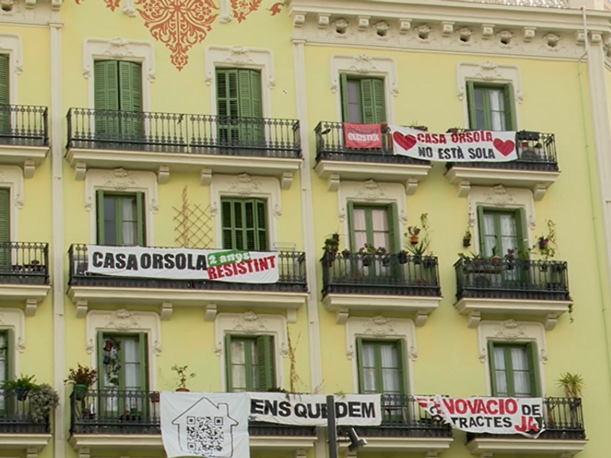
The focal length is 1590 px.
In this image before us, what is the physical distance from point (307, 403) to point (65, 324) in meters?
5.80

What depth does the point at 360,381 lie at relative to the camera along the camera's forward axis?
3750cm

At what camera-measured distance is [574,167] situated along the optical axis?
40.9m

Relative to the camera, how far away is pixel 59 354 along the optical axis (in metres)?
36.1

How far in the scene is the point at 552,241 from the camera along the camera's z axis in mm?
39869

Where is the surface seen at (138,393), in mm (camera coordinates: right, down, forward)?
(-3753, 3682, 35691)

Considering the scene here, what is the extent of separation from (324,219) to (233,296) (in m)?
3.43

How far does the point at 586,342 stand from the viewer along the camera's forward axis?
3927 centimetres

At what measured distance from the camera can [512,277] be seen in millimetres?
38682

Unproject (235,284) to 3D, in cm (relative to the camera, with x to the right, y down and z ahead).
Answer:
(-163, 128, 3685)

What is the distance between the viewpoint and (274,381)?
36.9 metres

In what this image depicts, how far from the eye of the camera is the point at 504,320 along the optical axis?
127 ft

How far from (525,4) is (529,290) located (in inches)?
319

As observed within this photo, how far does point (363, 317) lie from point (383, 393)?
1896mm

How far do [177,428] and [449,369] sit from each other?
7.11 m

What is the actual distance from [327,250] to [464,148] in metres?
4.49

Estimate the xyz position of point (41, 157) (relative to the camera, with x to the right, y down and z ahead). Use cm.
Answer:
(-613, -167, 3701)

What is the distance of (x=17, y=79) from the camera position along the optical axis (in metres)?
38.1
